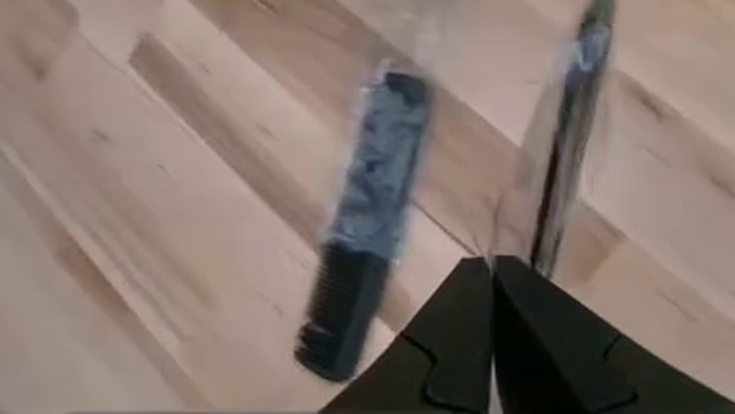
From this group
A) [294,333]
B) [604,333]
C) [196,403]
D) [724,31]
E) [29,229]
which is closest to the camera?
[604,333]

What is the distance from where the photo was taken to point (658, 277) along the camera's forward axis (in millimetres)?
207

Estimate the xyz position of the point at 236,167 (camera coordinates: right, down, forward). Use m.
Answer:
(-0.057, -0.018, 0.286)

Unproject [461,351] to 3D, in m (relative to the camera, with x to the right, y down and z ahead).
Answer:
(0.011, 0.016, 0.071)

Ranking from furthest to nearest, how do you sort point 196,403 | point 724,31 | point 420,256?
point 196,403 > point 420,256 > point 724,31

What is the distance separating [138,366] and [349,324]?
0.117m

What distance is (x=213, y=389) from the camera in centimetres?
29.4

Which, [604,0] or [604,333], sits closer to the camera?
[604,333]

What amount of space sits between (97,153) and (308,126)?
122 mm

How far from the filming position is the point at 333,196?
264mm

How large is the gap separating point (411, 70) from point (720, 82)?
0.373 ft

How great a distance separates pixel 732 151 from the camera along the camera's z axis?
0.640 ft

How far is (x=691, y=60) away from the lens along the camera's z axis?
20.0 centimetres

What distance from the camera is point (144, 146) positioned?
0.311 meters

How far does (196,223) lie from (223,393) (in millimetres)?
77

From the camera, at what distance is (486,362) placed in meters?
0.069

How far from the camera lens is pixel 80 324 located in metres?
0.330

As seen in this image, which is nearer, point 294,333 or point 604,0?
point 604,0

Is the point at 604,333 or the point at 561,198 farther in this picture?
the point at 561,198

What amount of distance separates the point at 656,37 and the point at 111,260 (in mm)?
266

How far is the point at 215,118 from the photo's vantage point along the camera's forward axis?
0.291 meters

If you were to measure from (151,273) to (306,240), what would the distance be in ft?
0.284

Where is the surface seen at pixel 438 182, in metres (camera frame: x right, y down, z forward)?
(0.028, -0.010, 0.243)
